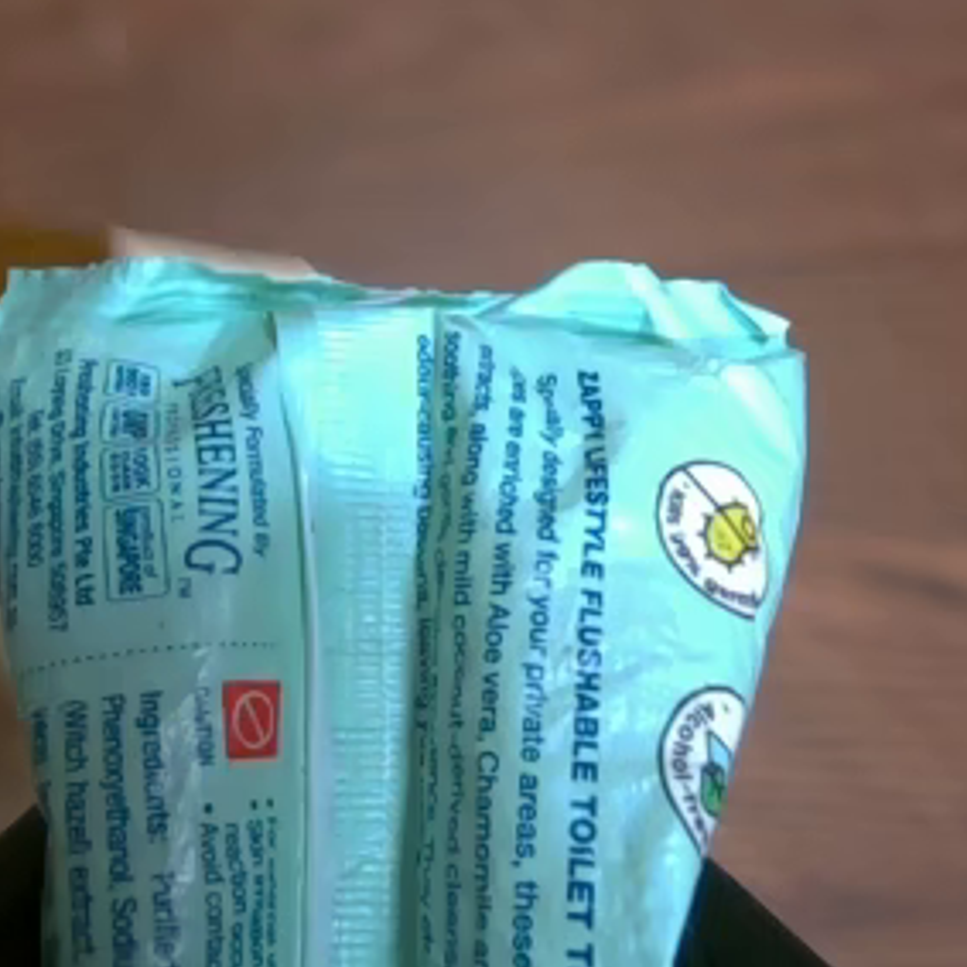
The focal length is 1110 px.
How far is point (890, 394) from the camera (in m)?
0.256
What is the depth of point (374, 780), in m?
0.068
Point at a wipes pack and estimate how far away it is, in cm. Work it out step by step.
Location: (387, 524)
Edges: (11, 668), (760, 668)
Apparent size = 760 - 11 = 749 px
Real size: about 4.7 cm
Depth = focal length * real size / apparent size = 1110 * 4.7 / 749 = 7.0 cm
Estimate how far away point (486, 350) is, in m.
0.070
